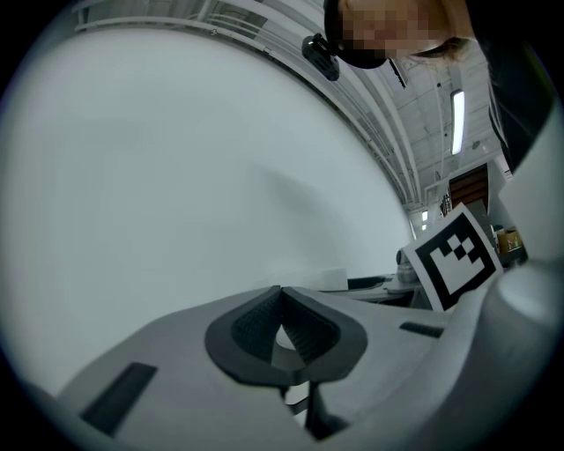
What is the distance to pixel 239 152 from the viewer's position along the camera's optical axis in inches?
7.98

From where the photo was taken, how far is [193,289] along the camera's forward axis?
0.122 m

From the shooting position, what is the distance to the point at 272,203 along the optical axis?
0.717 ft

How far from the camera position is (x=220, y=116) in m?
0.196

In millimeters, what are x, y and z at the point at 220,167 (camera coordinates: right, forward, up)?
(-91, 177, 86)

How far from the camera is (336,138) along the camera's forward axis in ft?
1.866

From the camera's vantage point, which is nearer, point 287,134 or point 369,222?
point 287,134

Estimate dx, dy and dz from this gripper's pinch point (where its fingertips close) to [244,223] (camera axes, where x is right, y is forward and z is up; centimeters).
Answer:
(-6.0, 6.9, 5.7)

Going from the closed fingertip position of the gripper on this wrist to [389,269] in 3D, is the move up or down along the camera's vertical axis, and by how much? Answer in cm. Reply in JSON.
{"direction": "down", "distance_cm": 17.4}

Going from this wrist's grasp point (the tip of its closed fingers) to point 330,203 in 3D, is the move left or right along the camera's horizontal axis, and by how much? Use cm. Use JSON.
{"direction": "right", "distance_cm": 11.7}

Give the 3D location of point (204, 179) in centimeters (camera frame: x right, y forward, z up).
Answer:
(-10.5, 15.8, 6.3)

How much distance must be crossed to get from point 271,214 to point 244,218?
0.048m

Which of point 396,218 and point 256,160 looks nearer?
point 256,160

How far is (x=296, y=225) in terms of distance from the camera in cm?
24.1

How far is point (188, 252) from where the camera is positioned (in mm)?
129

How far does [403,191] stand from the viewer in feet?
6.248

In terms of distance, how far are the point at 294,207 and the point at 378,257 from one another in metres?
0.480

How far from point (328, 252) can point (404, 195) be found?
2928 millimetres

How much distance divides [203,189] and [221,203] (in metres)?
0.031

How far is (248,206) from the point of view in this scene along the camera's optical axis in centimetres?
19.0

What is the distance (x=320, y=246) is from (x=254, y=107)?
1.203 ft

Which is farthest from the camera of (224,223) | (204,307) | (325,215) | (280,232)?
(325,215)

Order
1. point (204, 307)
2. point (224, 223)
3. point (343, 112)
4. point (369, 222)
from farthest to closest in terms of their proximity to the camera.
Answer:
point (343, 112) → point (369, 222) → point (224, 223) → point (204, 307)

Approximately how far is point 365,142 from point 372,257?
1.412m

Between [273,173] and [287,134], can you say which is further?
[287,134]

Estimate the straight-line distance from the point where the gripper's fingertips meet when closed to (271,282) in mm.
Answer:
76

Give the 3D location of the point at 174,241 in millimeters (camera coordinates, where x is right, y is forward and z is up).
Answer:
(-119, 122, -17)
